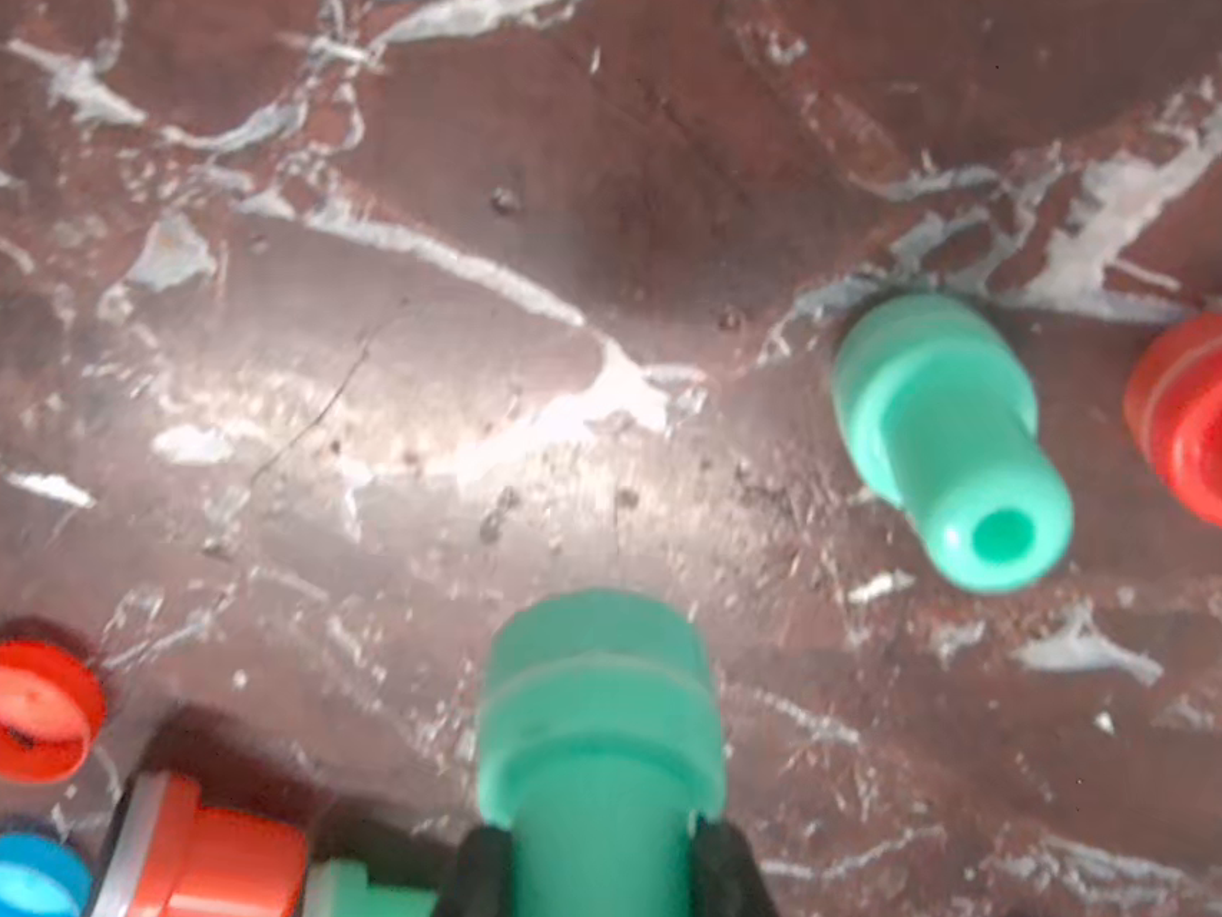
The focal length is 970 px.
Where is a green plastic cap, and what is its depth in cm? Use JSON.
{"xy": [937, 399], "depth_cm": 12.7}
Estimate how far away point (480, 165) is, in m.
0.141
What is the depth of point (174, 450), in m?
0.163
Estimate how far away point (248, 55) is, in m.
0.137
